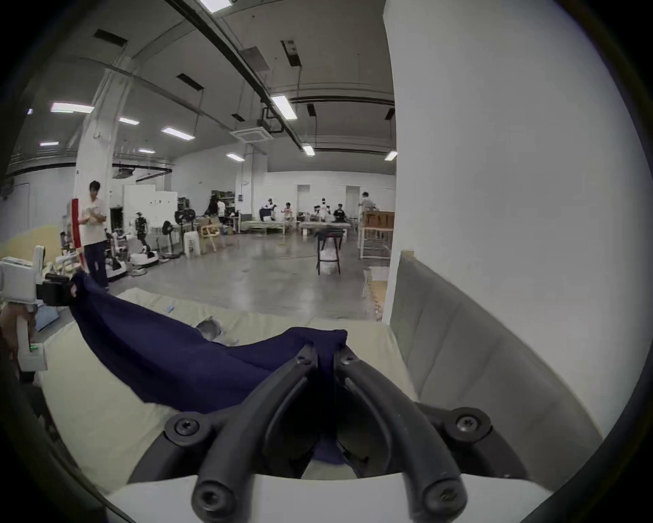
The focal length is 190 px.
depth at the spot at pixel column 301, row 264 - 365.9 cm
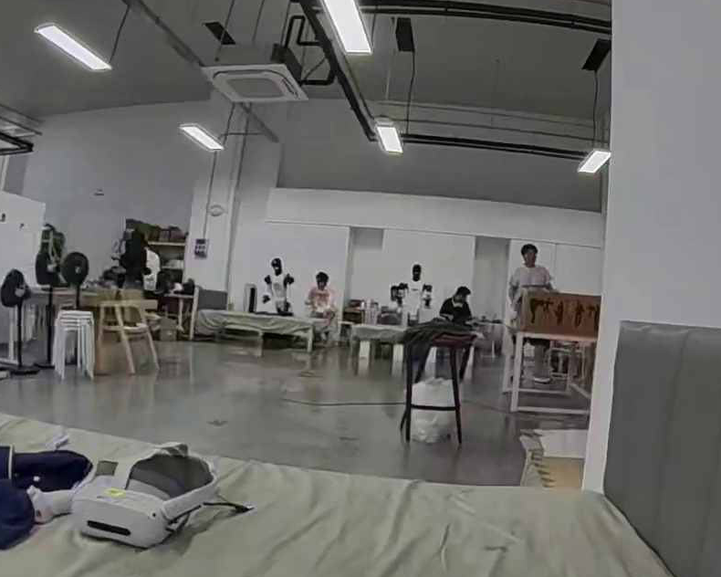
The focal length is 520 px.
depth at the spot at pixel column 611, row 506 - 90.1 cm
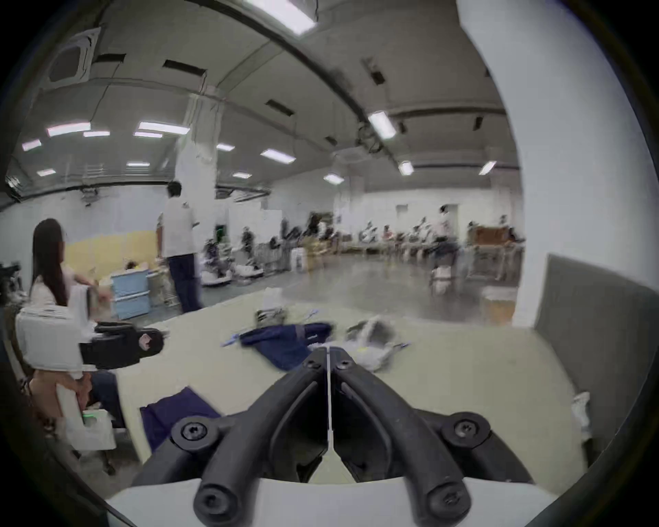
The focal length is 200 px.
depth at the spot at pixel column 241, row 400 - 45.2 cm
